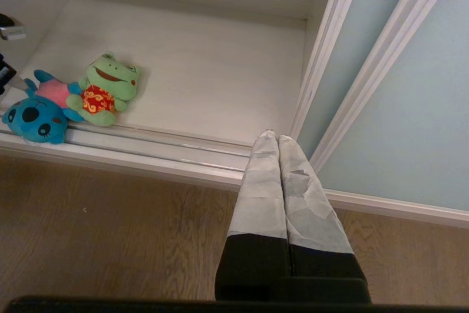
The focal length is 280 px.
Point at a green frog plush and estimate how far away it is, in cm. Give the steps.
Position in the image: (108, 84)
Edges: (81, 121), (121, 63)
Size in pixels = sqrt((121 - 81)^2 + (121 - 63)^2) = 70 px
Actual size: about 18.4 cm
Distance from the camera = focal length * actual size / size in pixels = 280 * 18.4 / 70 = 73.6 cm
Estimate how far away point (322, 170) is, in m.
0.594
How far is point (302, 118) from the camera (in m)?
0.492
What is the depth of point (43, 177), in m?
0.761
